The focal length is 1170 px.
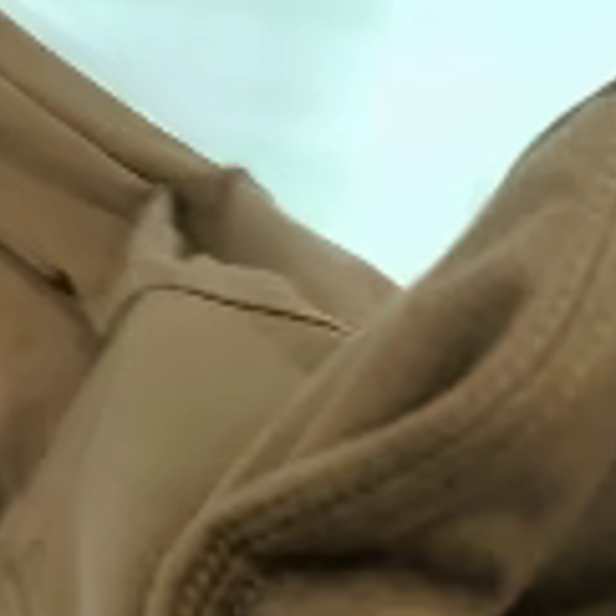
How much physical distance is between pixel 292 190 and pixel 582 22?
11.0cm

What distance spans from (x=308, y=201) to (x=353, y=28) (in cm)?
6.1

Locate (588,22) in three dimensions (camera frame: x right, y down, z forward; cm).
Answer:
(9.2, -9.3, 40.9)

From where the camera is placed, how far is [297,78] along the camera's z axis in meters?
0.426

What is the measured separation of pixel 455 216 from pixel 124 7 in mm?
144

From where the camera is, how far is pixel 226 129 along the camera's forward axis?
0.431 meters

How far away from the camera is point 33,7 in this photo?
445mm

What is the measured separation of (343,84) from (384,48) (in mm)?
18

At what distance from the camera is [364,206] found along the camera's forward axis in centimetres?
42.0

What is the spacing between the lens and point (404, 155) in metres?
0.418

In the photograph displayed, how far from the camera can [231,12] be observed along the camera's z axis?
0.431 m

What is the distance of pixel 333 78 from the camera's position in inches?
16.68

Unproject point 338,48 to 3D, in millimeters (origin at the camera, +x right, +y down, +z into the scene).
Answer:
(10, -90, 424)

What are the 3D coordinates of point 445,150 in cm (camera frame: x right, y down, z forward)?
(4.7, -5.4, 41.6)

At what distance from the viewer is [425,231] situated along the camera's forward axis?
0.416 metres

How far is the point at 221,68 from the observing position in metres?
0.432
